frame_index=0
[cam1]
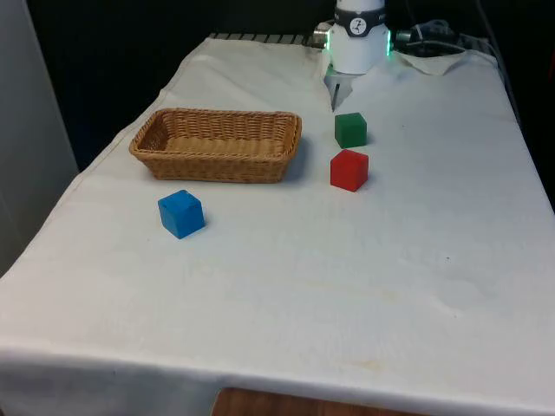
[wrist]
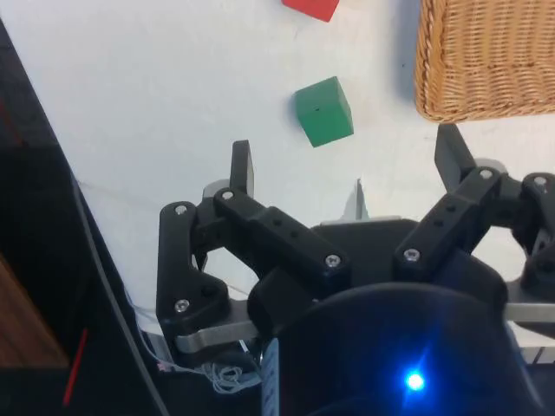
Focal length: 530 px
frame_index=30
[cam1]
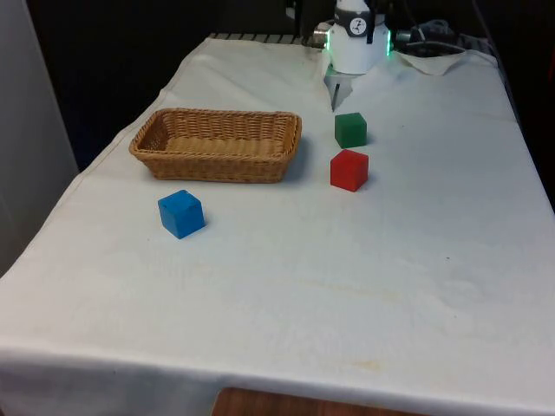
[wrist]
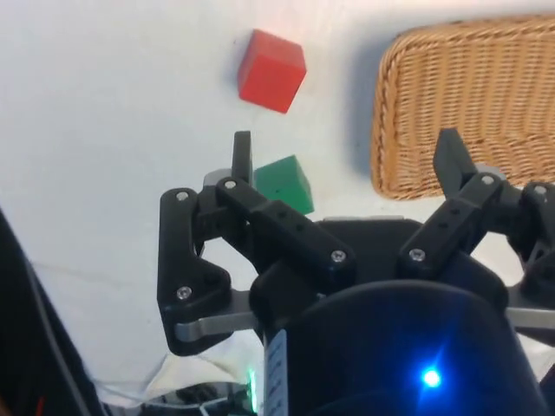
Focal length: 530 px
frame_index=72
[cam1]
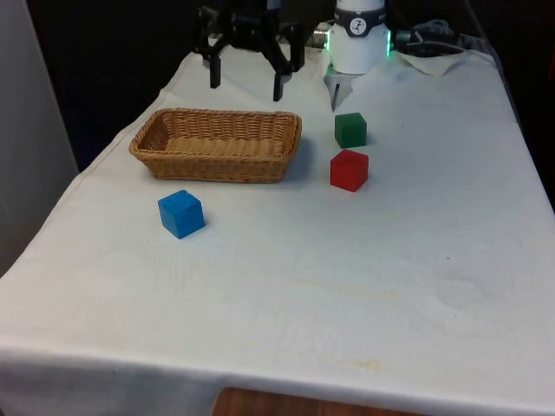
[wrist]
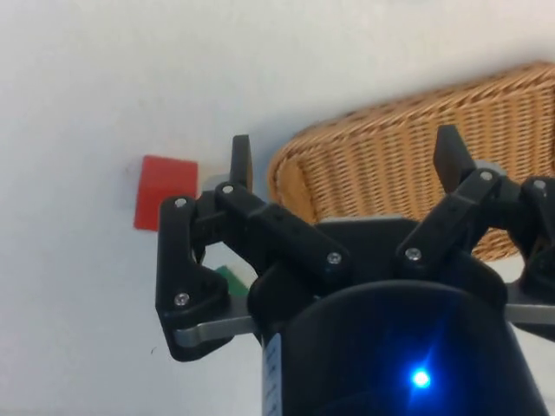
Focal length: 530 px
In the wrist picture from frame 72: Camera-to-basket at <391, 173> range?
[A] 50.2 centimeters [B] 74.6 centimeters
[A] 50.2 centimeters
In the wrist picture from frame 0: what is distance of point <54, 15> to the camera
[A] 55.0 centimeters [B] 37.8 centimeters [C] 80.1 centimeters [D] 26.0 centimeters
[A] 55.0 centimeters
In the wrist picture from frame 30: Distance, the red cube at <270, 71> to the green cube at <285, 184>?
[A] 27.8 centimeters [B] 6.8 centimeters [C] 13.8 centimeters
[C] 13.8 centimeters
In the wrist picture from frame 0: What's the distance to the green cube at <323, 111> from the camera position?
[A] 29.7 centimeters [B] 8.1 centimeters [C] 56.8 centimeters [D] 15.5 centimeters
[C] 56.8 centimeters
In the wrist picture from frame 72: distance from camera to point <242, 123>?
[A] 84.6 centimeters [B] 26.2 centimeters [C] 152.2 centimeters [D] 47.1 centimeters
[D] 47.1 centimeters
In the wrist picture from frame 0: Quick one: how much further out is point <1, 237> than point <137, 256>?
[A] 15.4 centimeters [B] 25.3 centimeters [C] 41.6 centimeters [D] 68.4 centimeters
[B] 25.3 centimeters
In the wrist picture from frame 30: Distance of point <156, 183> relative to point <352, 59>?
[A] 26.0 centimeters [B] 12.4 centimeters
[A] 26.0 centimeters
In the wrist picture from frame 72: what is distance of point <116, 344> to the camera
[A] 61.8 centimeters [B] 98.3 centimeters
[A] 61.8 centimeters
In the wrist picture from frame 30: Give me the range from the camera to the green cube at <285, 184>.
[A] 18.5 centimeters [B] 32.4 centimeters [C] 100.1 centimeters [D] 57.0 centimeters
[D] 57.0 centimeters
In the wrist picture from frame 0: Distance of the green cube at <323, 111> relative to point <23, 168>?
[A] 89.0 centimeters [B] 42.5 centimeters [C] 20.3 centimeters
[A] 89.0 centimeters
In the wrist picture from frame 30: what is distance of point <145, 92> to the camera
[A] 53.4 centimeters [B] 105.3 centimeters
[A] 53.4 centimeters
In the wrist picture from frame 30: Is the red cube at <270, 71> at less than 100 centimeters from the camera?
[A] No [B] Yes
[B] Yes
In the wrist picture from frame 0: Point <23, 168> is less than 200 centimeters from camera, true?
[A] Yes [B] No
[A] Yes
